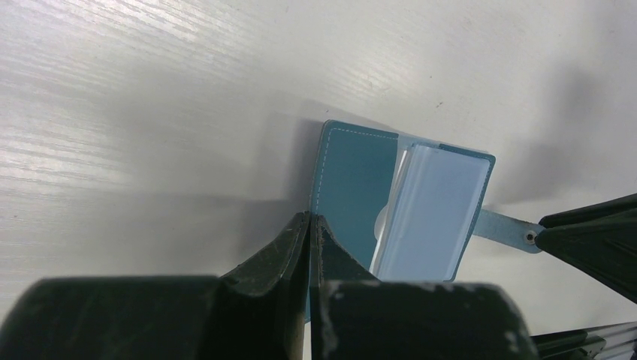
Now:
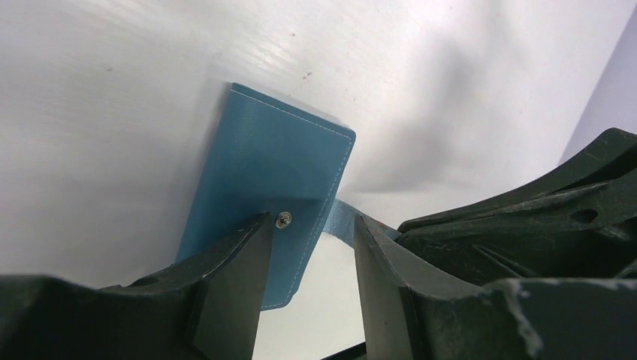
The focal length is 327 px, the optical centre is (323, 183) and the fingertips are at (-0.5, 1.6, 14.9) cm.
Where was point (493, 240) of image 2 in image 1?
[624, 234]
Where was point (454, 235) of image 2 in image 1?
[585, 230]
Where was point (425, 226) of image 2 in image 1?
[563, 224]
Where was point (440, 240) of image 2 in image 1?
[573, 234]
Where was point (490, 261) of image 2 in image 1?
[626, 253]
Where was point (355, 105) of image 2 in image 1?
[476, 125]
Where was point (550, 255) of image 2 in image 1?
out of view
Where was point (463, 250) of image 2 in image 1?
[596, 244]
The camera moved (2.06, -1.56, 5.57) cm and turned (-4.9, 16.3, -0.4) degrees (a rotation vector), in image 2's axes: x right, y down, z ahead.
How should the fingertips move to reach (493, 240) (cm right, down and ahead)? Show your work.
Match in image 1: (624, 234)
Lens distortion: small
With the camera's turn undone = (624, 234) rotated by (4.9, -16.3, 0.4) degrees = (483, 200)
Shift in y = 200 - 240 = -40 px
Pixels from centre = 200 - 183 = 17 px
Depth = (focal length * move down - pixels from centre * move ahead) / shift = (327 * (-1.56) - 17 * 5.57) / (-40) = (-510.12 - 94.69) / (-40) = -604.81 / (-40) = 15.1 cm
Right of the camera ~ 8.0 cm
Down from the camera ~ 2.6 cm
From the fingertips = (right, down, depth) - fingertips = (8.0, 2.6, 15.1) - (-0.5, 1.6, 14.9) = (8.5, 1.0, 0.2) cm
Between the fingers? no
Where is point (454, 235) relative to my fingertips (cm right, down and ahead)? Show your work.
Match in image 1: (585, 230)
Lens distortion: small
With the camera's turn undone = (585, 230) rotated by (4.9, -16.3, 0.4) degrees = (456, 198)
Shift in y = 198 - 235 = -37 px
Pixels from centre = 198 - 183 = 15 px
Depth = (focal length * move down - pixels from centre * move ahead) / shift = (327 * (-1.56) - 15 * 5.57) / (-37) = (-510.12 - 83.55) / (-37) = -593.67 / (-37) = 16.0 cm
Right of the camera = (x - centre x) * depth / focal length = (454 - 323) * 16.0 / 327 = 6.4 cm
Down from the camera = (y - centre y) * depth / focal length = (235 - 183) * 16.0 / 327 = 2.5 cm
From the fingertips = (right, down, depth) - fingertips = (6.4, 2.5, 16.0) - (-0.5, 1.6, 14.9) = (6.9, 0.9, 1.1) cm
Between the fingers? no
